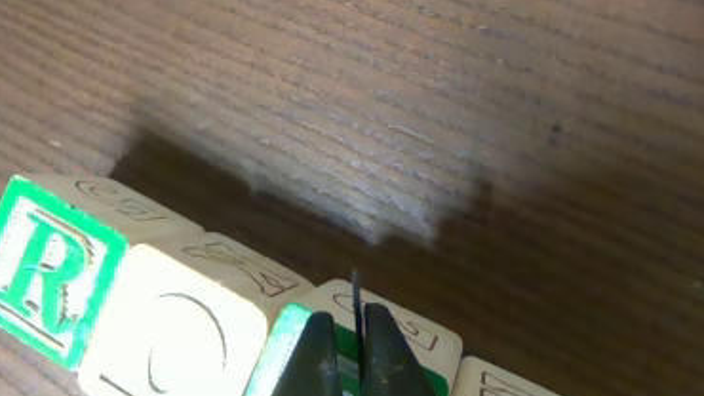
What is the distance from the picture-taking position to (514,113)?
4.92 inches

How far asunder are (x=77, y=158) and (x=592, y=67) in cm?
12.0

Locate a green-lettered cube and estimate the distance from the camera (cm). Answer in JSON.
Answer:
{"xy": [432, 347], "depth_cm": 11.6}

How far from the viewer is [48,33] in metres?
0.152

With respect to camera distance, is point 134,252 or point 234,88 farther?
point 234,88

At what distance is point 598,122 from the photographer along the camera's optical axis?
121 mm

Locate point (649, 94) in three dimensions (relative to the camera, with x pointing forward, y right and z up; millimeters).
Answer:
(119, 57, 20)

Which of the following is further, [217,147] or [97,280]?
[217,147]

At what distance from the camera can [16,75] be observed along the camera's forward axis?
154 mm

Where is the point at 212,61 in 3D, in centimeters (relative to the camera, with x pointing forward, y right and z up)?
(14.1, -3.3, 3.2)

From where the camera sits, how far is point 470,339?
127 mm

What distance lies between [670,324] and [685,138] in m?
0.035

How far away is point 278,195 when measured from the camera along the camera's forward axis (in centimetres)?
13.7

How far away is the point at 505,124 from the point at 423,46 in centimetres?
2.4

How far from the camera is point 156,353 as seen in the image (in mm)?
111

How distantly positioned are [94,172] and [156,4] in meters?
0.043

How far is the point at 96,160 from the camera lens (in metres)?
0.148
